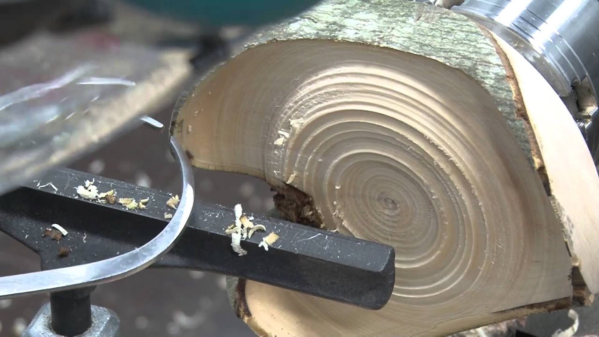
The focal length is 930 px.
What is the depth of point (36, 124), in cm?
31.6
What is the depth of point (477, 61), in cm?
48.4
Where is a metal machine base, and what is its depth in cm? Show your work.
Location: (96, 329)
Edges: (25, 329), (119, 323)
Apparent size = √((119 − 25)² + (329 − 323)²) = 94 px
Real size ≈ 5.0 cm
Distance = focal length × real size / apparent size = 930 × 5.0 / 94 = 49.5 cm
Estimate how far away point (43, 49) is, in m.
0.297
